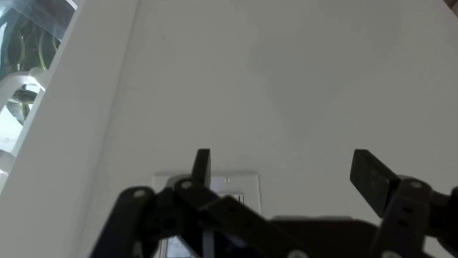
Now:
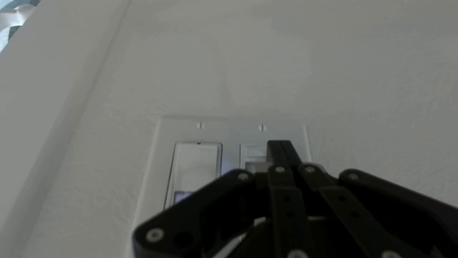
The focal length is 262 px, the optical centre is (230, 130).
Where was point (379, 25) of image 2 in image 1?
[320, 80]
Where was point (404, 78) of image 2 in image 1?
[333, 129]
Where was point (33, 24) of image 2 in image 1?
[50, 97]
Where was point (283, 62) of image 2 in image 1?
[245, 120]
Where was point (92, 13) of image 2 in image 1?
[94, 83]
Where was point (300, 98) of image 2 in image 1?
[255, 151]
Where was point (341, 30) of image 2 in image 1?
[290, 87]
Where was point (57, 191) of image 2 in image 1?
[88, 236]
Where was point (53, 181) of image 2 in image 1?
[84, 229]
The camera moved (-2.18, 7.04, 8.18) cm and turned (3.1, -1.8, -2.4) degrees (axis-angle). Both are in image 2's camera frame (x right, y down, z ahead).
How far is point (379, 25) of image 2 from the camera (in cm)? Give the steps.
In image 1: (320, 80)
Lens distortion: small
Corrected for the turn = (320, 80) rotated by (-3.1, 1.8, 2.4) degrees = (330, 98)
Parallax in y = 98 - 25 = 73 px
Pixels from centre = 98 - 130 = -32 px
Depth = (focal length · move down - pixels from centre · move ahead) / parallax = (262 · 7.04 - (-32) · 8.18) / 73 = (1844.48 - (-261.76)) / 73 = 2106.24 / 73 = 28.9 cm
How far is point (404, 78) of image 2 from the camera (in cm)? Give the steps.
In image 1: (333, 129)
Lens distortion: small
Corrected for the turn = (333, 129) rotated by (-3.1, 1.8, 2.4) degrees = (342, 148)
Parallax in y = 148 - 78 = 70 px
Pixels from centre = 148 - 130 = 18 px
Depth = (focal length · move down - pixels from centre · move ahead) / parallax = (262 · 7.04 - 18 · 8.18) / 70 = (1844.48 - 147.24) / 70 = 1697.24 / 70 = 24.2 cm
